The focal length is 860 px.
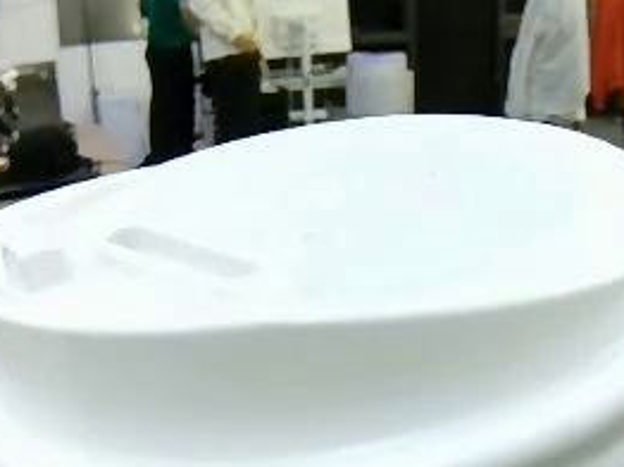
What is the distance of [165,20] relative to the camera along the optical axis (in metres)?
4.699

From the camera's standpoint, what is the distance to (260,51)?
193.73 inches

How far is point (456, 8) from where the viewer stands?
6946 mm

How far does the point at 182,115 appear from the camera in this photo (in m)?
4.880

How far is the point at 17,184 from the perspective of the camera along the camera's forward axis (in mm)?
2069

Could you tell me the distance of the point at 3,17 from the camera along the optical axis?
594.4 centimetres

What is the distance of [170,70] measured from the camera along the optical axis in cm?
479.0
